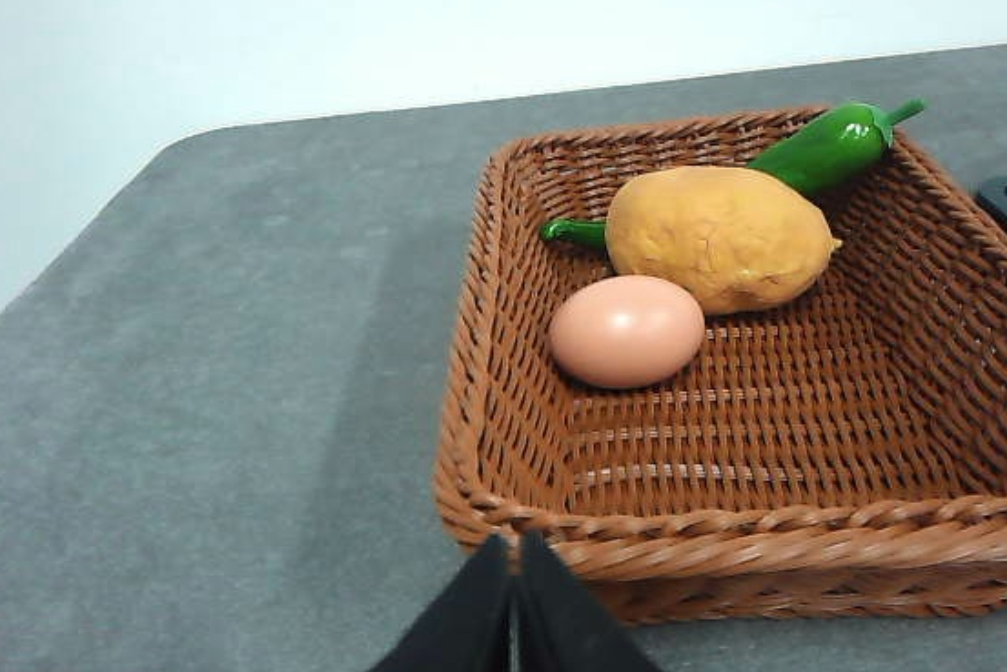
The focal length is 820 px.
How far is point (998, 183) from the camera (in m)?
0.47
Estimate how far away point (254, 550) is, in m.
0.29
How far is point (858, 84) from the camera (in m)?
0.65
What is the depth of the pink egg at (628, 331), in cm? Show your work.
Physical size ≈ 5.9 cm
Edge pixels: (549, 341), (703, 322)
Size in the image = sqrt((703 - 549)^2 + (341 - 322)^2) = 155 px
Distance from the camera = focal length * physical size / size in the image = 820 * 5.9 / 155 = 31.2 cm
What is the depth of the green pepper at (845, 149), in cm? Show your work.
Physical size ≈ 3.0 cm
Edge pixels: (824, 115), (859, 170)
Size in the image = sqrt((859 - 824)^2 + (170 - 115)^2) = 65 px
Distance from the camera = focal length * physical size / size in the image = 820 * 3.0 / 65 = 37.8 cm
